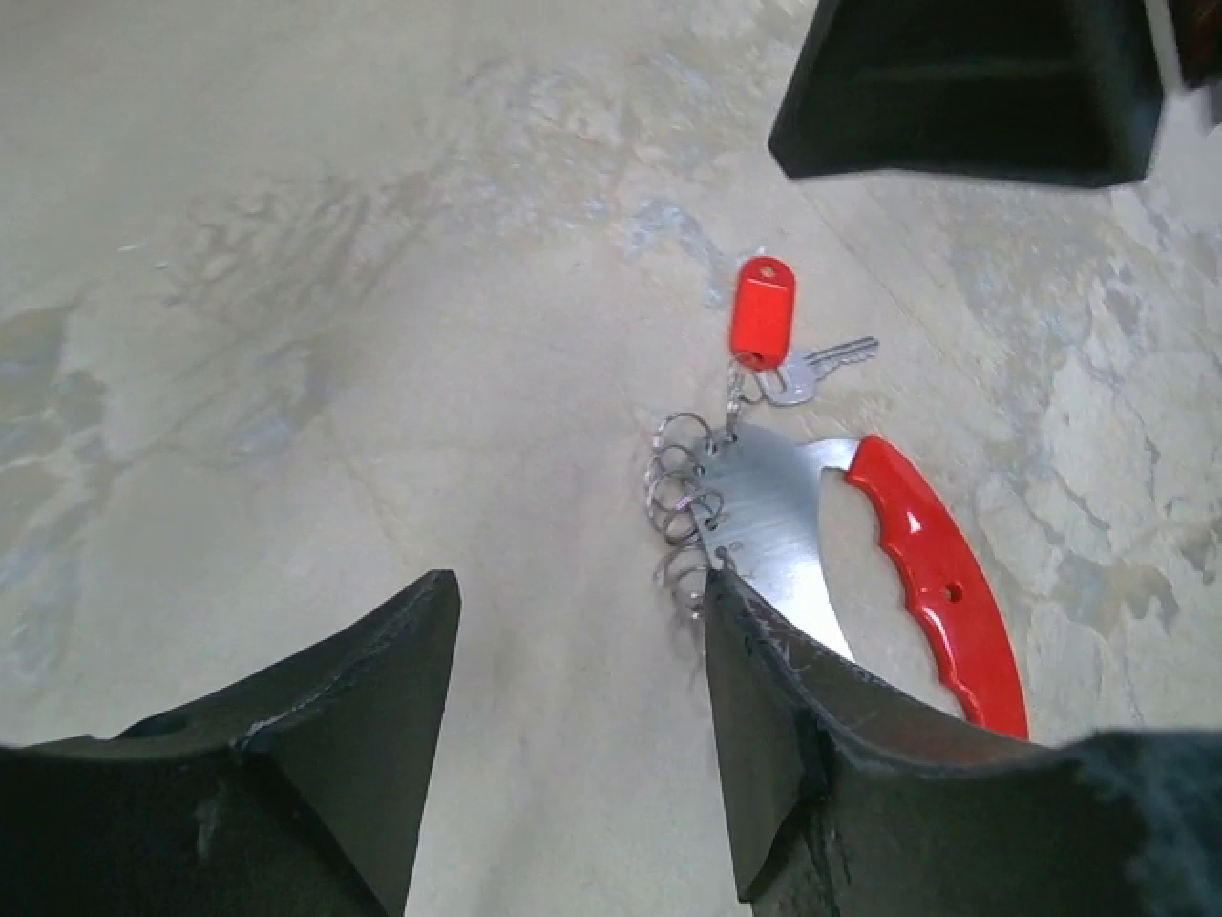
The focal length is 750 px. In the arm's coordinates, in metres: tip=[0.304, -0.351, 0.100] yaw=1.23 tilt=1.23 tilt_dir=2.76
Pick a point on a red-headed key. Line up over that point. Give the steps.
Red-headed key: at (760, 325)
Going straight down, the gripper lands at: (558, 653)
Gap right in the picture: about 0.070 m
Gap up in the picture: about 0.118 m
Picture right, in the arm's axes = (cos(yaw), sin(yaw)) = (cos(1.23), sin(1.23)) = (0.334, 0.942)
Picture up, in the arm's axes = (-sin(yaw), cos(yaw)) = (-0.942, 0.334)
Move = gap right * picture right + gap up * picture up = 0.070 * (0.334, 0.942) + 0.118 * (-0.942, 0.334) = (-0.088, 0.105) m
Goal = tip + move = (0.304, -0.351) + (-0.088, 0.105) = (0.216, -0.246) m
Distance to move = sqrt((-0.088)^2 + 0.105^2) = 0.137 m
Lined up to begin with (within 0.02 m)? 0.137 >= 0.02, so no
